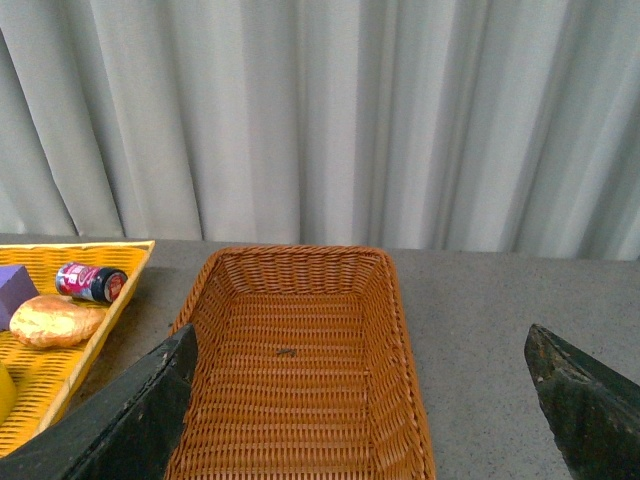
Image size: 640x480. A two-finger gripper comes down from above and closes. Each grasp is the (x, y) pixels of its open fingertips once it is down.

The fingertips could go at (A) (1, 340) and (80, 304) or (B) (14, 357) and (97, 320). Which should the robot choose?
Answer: A

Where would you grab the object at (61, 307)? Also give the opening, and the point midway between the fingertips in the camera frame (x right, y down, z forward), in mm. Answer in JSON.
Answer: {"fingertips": [[33, 347], [78, 302]], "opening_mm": 80, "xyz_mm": [-310, 93, 465]}

